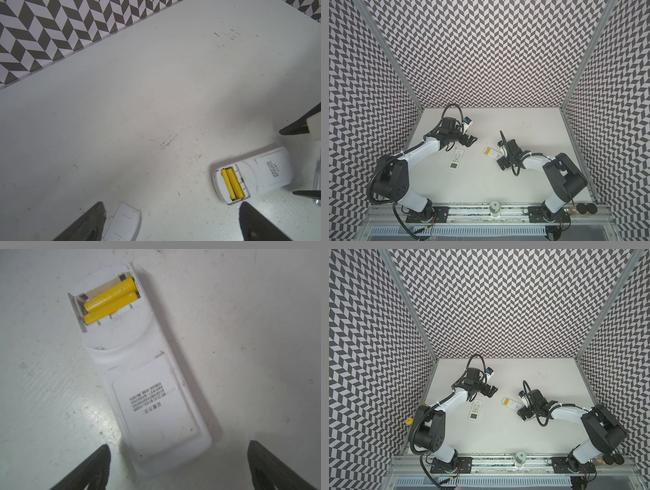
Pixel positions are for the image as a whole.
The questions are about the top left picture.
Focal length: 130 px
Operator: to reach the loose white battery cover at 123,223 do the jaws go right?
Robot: Nope.
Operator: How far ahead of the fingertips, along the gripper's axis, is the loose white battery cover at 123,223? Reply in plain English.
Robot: The remaining forward travel before the fingers are even with the loose white battery cover at 123,223 is 5.9 centimetres.
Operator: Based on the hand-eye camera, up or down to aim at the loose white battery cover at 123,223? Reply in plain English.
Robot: To aim directly at the loose white battery cover at 123,223, the end effector must shift, in its own camera frame, down.
